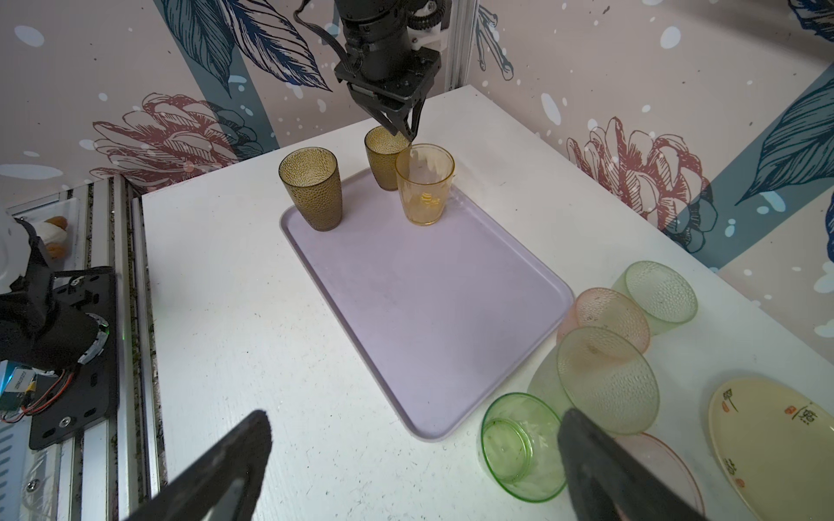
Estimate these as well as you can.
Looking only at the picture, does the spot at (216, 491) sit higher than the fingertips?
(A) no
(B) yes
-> (A) no
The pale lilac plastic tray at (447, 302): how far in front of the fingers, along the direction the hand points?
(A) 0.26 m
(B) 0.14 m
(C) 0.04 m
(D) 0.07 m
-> (A) 0.26 m
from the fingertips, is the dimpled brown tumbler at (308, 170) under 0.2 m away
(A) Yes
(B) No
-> (B) No
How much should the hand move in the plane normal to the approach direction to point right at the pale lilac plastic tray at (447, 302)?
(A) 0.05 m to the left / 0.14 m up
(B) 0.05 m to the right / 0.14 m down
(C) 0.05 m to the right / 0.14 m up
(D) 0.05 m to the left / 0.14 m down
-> (B) 0.05 m to the right / 0.14 m down
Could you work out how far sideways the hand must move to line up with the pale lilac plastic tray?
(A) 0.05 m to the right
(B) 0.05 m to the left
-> (A) 0.05 m to the right
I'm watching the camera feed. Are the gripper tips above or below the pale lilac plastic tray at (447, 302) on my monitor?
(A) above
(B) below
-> (B) below
